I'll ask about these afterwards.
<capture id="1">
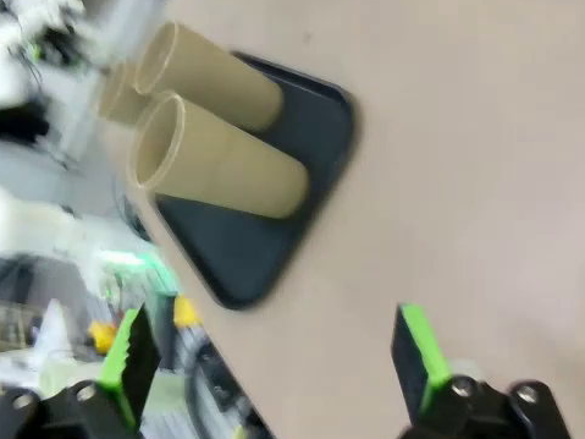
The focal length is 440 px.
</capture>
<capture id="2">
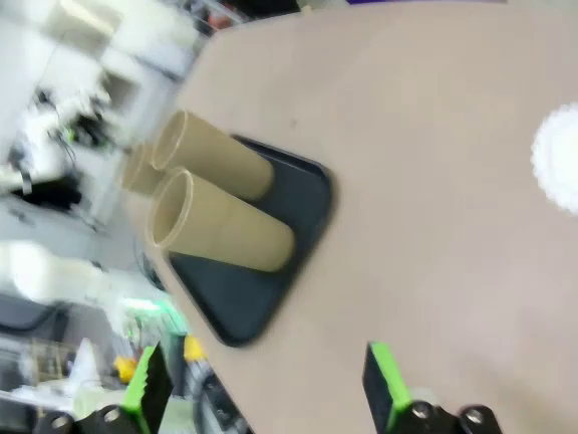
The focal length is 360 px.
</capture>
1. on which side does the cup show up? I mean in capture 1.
left
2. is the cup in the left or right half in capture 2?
left
